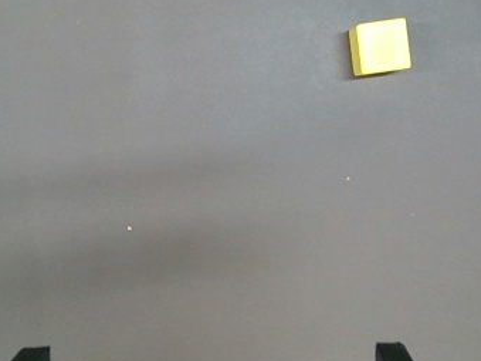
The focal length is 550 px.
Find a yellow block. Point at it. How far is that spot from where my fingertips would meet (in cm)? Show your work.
Where the fingertips would meet: at (214, 354), depth ~ 16.4 cm
Yellow block: at (380, 49), depth ~ 53.7 cm
Ahead = object depth - fingertip depth = 53.7 - 16.4 = 37.3 cm
Right of the fingertips ~ 13.9 cm
Down from the fingertips ~ -16.3 cm
Total distance = sqrt(ahead**2 + right**2 + down**2) = sqrt(37.3**2 + 13.9**2 + (-16.3)**2) = 43.0 cm
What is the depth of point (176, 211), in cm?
60.1
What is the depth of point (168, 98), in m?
0.59
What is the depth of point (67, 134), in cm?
59.2
